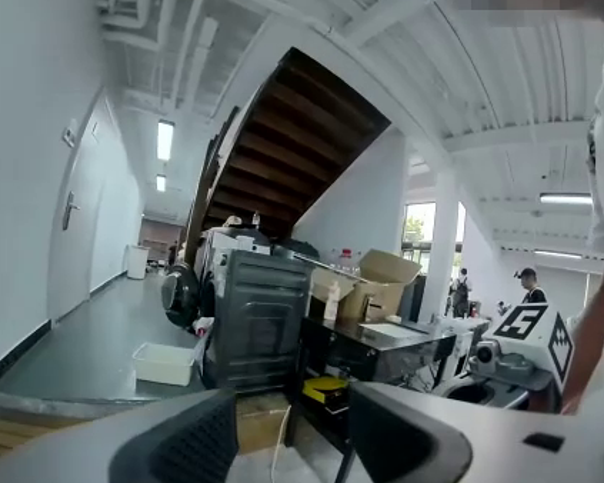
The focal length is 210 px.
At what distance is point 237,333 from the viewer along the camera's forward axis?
1031 mm

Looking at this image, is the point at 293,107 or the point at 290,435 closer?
the point at 290,435

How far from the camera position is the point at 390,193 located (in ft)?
7.058

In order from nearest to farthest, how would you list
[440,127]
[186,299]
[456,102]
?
1. [186,299]
2. [456,102]
3. [440,127]

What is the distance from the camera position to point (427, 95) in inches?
69.90

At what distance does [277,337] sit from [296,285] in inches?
13.16

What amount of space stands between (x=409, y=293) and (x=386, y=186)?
4.152ft

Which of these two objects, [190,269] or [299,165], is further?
[299,165]

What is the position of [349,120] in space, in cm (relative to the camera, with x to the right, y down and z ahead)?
(50.5, -130.7, 221.0)

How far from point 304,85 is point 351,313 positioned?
198.2 cm

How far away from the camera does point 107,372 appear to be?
86.1 cm

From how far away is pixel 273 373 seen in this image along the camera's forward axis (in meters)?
1.145

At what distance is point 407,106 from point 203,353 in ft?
8.463

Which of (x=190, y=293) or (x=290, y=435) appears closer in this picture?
(x=290, y=435)

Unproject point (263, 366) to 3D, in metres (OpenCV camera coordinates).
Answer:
(-0.224, 0.726, 1.109)

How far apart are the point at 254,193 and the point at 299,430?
2.487 meters

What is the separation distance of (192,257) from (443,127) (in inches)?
135.77

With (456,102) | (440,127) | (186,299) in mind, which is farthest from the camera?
(440,127)

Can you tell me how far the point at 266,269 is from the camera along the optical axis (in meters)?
1.135

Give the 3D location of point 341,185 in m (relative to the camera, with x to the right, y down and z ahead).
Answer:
(0.499, -0.712, 2.691)

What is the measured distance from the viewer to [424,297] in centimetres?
239.8

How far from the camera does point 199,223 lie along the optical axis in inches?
106.74

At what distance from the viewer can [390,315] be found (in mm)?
1528
